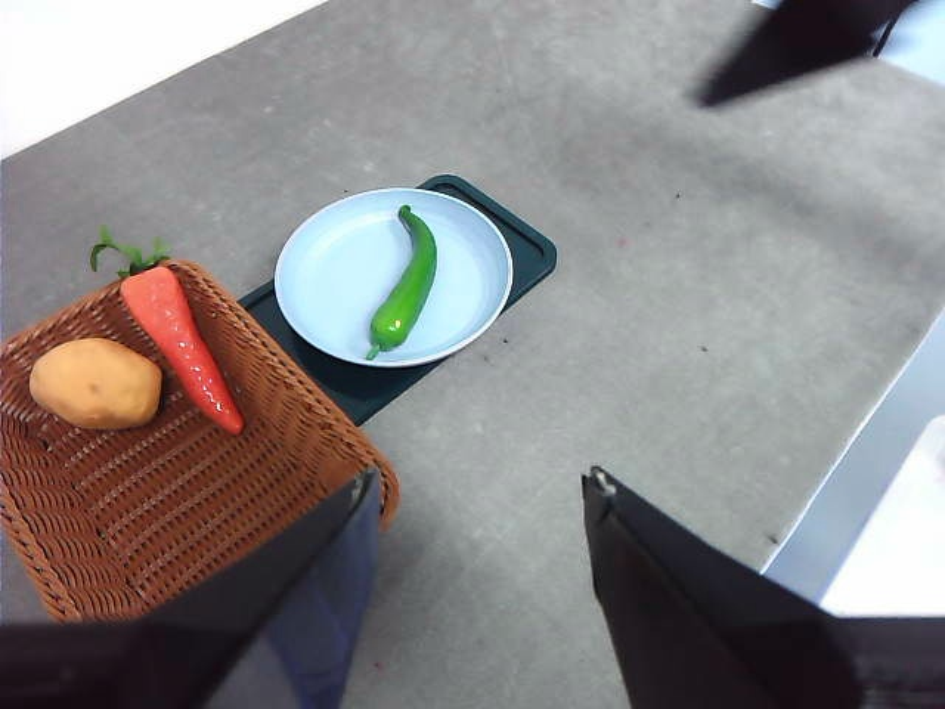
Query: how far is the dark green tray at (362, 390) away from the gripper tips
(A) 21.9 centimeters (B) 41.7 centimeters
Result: (B) 41.7 centimeters
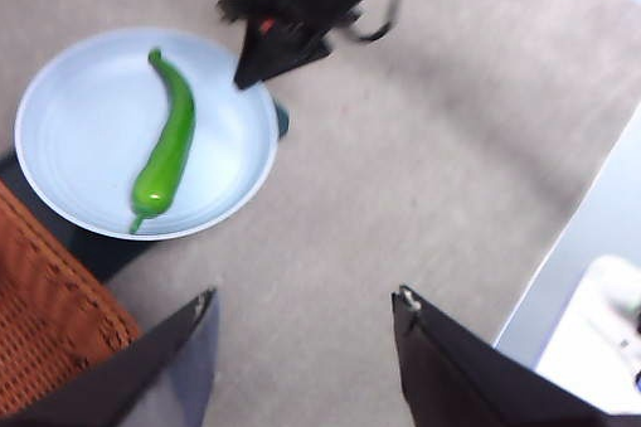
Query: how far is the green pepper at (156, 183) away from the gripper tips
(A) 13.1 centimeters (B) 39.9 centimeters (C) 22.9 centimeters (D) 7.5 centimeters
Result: (B) 39.9 centimeters
